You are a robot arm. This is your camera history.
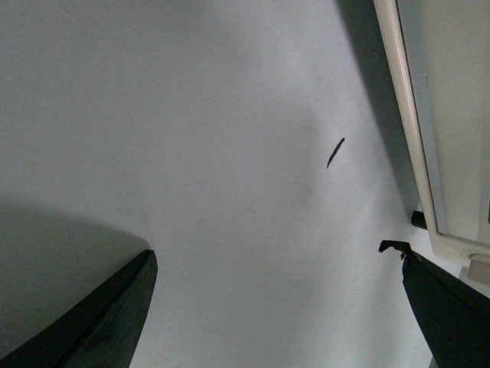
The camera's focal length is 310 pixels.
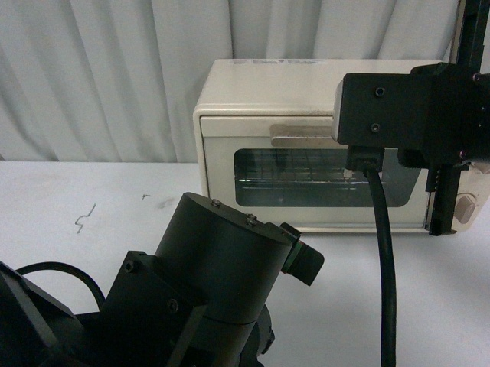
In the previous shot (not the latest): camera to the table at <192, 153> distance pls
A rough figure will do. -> 4 in
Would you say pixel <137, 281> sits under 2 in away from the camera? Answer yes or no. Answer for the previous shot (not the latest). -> No
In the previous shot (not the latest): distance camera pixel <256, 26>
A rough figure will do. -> 4 in
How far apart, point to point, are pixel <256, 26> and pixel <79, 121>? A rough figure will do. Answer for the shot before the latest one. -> 3 in
